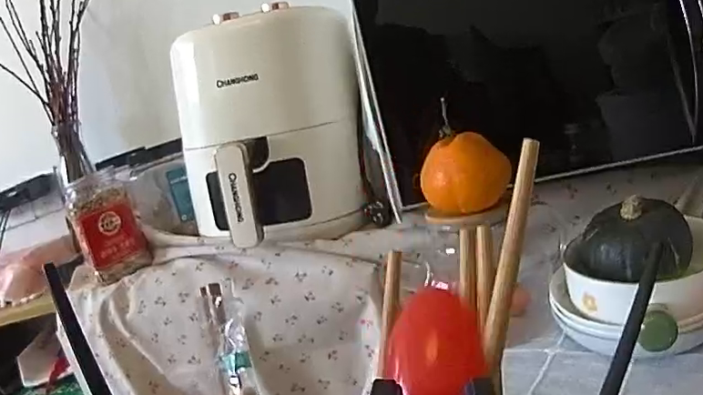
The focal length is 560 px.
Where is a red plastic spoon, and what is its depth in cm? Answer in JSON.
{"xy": [433, 358], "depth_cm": 12.2}
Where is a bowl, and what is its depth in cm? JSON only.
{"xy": [687, 296], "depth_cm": 39.2}
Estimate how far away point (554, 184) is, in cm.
60.1
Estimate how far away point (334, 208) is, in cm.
66.3
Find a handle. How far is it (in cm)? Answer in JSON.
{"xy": [231, 160], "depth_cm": 56.7}
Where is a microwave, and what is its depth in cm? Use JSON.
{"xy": [565, 41], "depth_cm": 54.1}
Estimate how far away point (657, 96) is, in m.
0.56
